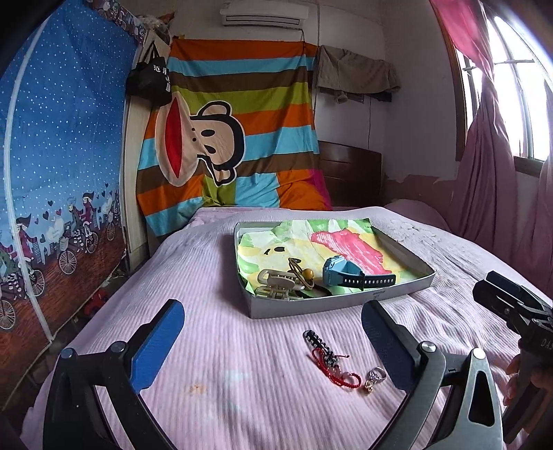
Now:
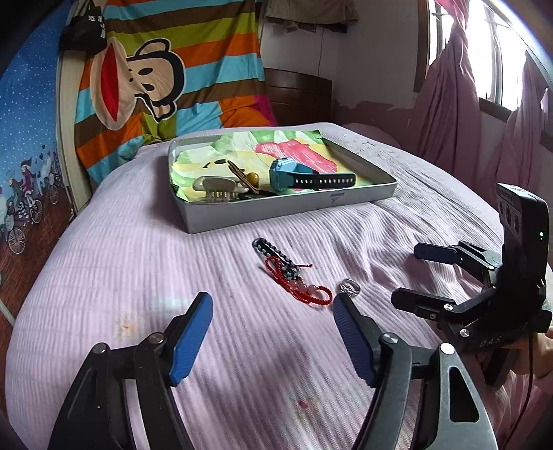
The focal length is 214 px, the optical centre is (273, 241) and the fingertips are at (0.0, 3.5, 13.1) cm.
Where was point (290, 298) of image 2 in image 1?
[327, 381]
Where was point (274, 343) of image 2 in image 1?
[309, 413]
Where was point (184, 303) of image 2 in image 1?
[245, 376]
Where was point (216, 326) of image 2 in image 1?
[268, 396]
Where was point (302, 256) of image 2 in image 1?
[342, 348]
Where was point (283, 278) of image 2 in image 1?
[324, 365]
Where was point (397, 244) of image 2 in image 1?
[426, 336]
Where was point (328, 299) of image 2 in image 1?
[357, 384]
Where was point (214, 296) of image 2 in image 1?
[269, 375]
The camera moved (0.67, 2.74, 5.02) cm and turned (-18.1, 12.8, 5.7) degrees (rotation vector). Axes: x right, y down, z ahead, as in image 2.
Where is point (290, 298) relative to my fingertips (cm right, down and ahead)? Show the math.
Match in image 1: (327, 381)
Lens distortion: too large to triangulate
Depth ≈ 16.2 cm
Right of the camera ≈ 1.4 cm
Down from the camera ≈ 4.5 cm
From the fingertips = (right, down, depth) - fingertips = (1.4, 4.5, 16.2) - (0.0, 3.5, 13.1) = (1.4, 1.0, 3.1) cm
Would the fingertips close on that exact spot? no
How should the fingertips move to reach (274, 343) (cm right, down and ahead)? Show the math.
Match in image 1: (309, 413)
Lens distortion: too large to triangulate
Depth ≈ 12.3 cm
Right of the camera ≈ 0.1 cm
Down from the camera ≈ 6.4 cm
From the fingertips = (right, down, depth) - fingertips = (0.1, 6.4, 12.3) - (0.0, 3.5, 13.1) = (0.1, 2.9, -0.8) cm
Would the fingertips close on that exact spot? no
